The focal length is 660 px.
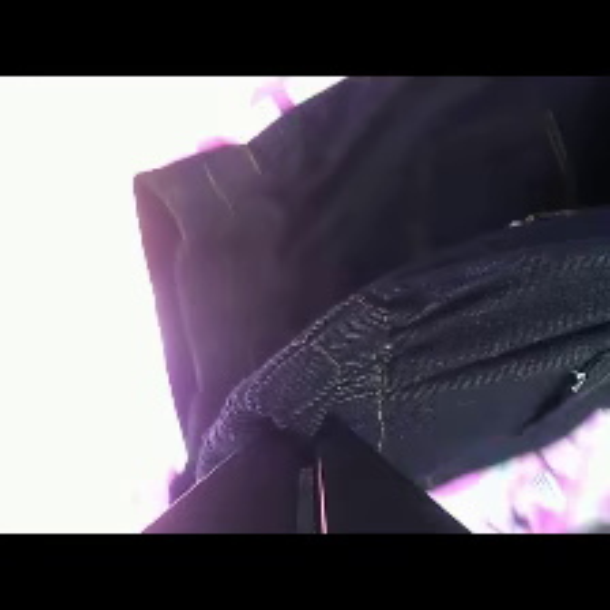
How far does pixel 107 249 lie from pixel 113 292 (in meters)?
0.02

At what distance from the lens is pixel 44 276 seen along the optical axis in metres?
0.22

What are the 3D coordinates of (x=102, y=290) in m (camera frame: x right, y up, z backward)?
(-0.064, 0.009, -0.230)

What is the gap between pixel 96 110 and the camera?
21.6cm

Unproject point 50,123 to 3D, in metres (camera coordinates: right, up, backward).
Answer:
(-0.075, 0.062, -0.211)

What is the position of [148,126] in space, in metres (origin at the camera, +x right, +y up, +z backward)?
(-0.046, 0.064, -0.223)

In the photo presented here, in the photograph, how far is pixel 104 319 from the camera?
23.3cm

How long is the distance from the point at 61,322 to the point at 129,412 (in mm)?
43

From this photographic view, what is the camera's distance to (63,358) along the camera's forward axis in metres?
0.23

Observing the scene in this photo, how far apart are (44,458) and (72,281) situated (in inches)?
2.58

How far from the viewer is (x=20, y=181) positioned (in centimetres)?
21.1

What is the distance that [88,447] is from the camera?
0.24 m

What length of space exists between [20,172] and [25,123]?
15 millimetres

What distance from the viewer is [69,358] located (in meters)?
0.23

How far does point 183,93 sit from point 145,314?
79 millimetres

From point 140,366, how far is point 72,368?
2.4 cm

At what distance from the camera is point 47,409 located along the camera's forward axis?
0.23 m

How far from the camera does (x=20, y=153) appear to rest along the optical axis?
0.685 ft
